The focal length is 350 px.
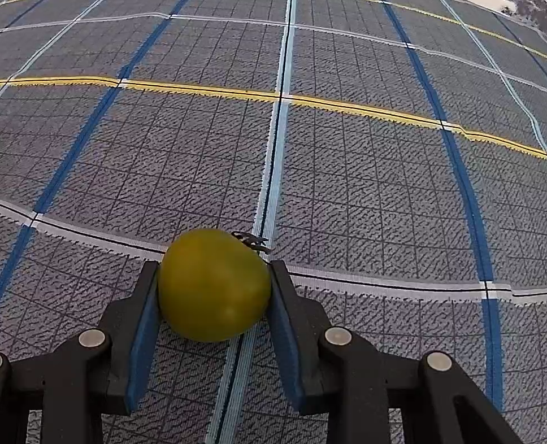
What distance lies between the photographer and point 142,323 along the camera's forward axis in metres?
0.080

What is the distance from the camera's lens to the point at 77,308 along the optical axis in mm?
115

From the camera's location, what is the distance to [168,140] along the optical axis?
0.167 meters

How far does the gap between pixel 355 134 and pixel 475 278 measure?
0.321ft

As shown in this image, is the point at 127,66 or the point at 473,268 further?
the point at 127,66

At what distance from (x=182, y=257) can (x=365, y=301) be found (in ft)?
0.238

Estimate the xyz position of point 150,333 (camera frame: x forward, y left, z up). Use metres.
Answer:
(0.085, 0.032, -0.030)

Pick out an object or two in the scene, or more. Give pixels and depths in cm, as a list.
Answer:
- yellow-green fruit [214,284]: 9.4 cm
- plaid tablecloth [329,167]: 16.6 cm

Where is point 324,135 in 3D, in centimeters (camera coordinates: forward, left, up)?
(17.9, -2.8, 4.5)

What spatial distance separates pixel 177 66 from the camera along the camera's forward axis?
0.206 metres

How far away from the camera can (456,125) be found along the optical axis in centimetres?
19.8

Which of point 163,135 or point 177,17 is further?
point 177,17

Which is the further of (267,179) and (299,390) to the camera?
(267,179)

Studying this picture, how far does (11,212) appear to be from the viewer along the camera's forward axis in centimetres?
13.2

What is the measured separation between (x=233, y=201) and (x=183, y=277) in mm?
61

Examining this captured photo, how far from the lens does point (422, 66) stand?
0.775ft

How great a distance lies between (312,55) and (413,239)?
15.1cm

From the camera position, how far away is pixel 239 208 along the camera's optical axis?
5.85 inches
